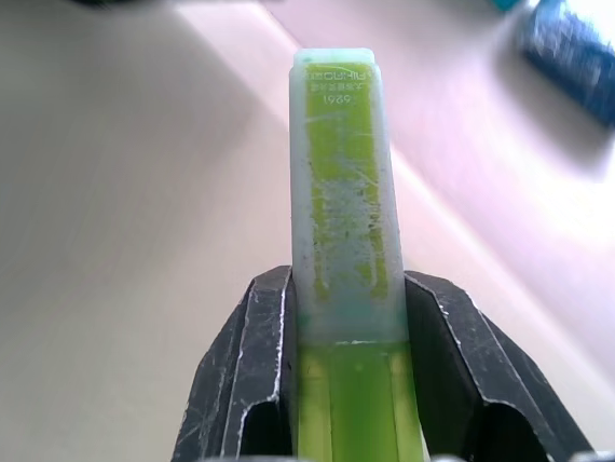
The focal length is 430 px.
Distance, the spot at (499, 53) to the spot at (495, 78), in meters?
0.025
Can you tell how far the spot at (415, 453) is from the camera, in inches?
2.9
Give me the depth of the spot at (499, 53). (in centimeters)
28.6
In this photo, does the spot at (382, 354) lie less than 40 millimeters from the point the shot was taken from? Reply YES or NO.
NO
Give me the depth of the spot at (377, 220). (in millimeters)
90
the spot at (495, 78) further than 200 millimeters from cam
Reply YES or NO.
YES
